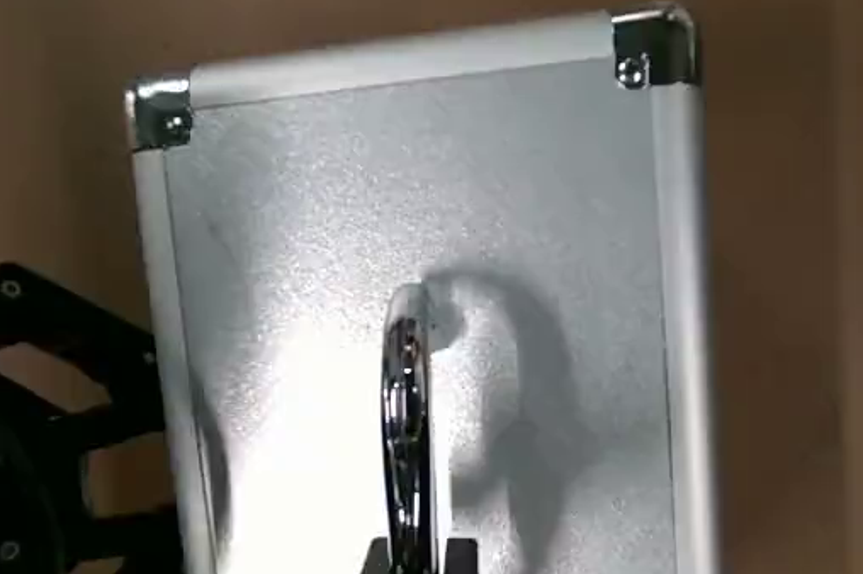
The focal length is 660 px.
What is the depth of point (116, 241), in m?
0.355
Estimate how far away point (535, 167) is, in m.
0.167
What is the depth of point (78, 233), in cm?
35.8
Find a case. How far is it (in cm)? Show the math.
Pixel: (508, 165)
Opposite edges: (160, 363), (707, 342)
Size in the image = √((707 - 160)² + (363 - 342)²) = 547 px
Real size ≈ 14.8 cm
Distance = focal length × real size / size in the image = 660 × 14.8 / 547 = 17.9 cm
